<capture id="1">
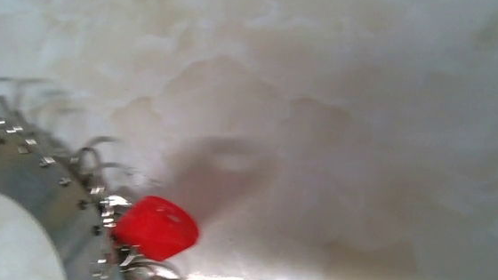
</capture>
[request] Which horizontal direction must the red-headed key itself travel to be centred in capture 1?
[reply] Right.
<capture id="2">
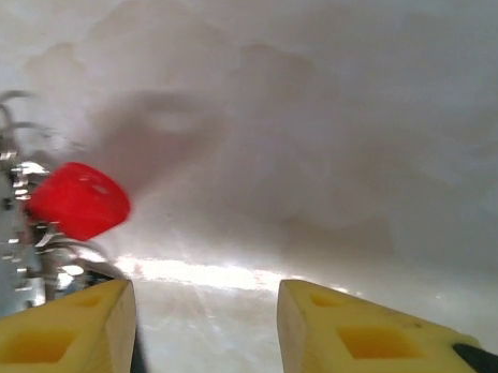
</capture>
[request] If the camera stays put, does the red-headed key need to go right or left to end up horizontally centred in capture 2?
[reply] Right.
